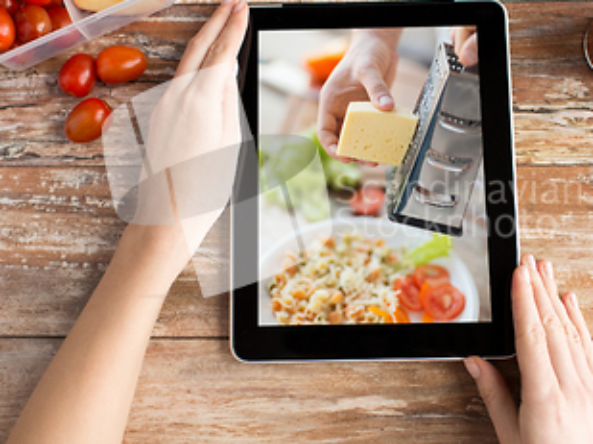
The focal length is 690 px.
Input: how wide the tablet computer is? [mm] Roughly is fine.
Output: I'd say 187 mm.
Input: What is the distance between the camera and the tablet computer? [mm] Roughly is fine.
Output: Approximately 469 mm.
